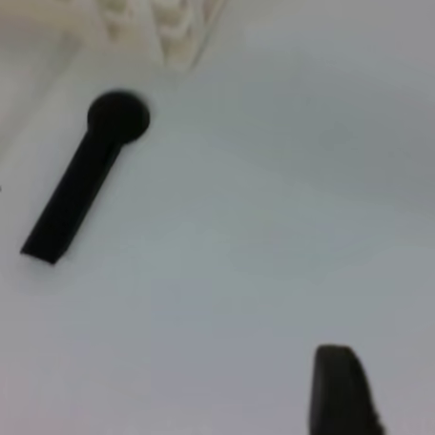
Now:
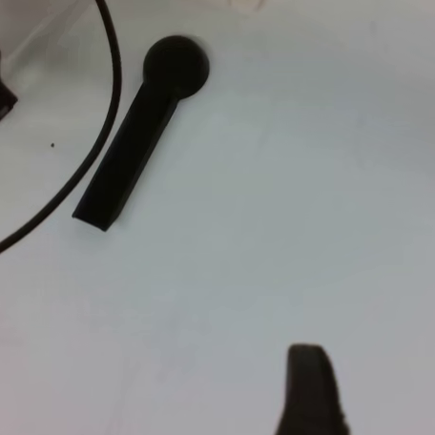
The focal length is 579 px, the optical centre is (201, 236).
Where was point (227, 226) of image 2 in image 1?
[168, 258]
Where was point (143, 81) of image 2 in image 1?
[87, 129]
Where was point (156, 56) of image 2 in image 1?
[99, 108]
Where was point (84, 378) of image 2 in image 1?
[32, 406]
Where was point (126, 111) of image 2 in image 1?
[71, 156]
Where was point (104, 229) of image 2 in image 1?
[53, 263]
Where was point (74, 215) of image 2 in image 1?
[22, 251]
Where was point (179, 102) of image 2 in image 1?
[123, 147]
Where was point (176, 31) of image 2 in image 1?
[117, 86]
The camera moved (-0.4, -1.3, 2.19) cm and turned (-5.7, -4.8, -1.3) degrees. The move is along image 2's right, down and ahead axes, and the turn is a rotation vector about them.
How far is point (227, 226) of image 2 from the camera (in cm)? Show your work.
Match in image 1: (168, 258)
Lens distortion: small
Without the rotation = (168, 258) rotated by (5.7, 4.8, 1.3) degrees = (217, 200)
Shift in y = 200 - 226 = -26 px
Pixels from centre = 200 - 236 = -36 px
Depth = (focal length · move down - pixels from centre · move ahead) / shift = (579 · (-1.3) - (-36) · 2.19) / (-26) = (-752.7 - (-78.84)) / (-26) = -673.86 / (-26) = 25.9 cm
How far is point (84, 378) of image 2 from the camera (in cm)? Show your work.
Match in image 1: (32, 406)
Lens distortion: small
Without the rotation = (32, 406) rotated by (5.7, 4.8, 1.3) degrees = (84, 339)
Shift in y = 339 - 378 = -39 px
Pixels from centre = 339 - 236 = 103 px
Depth = (focal length · move down - pixels from centre · move ahead) / shift = (579 · (-1.3) - 103 · 2.19) / (-39) = (-752.7 - 225.57) / (-39) = -978.27 / (-39) = 25.1 cm
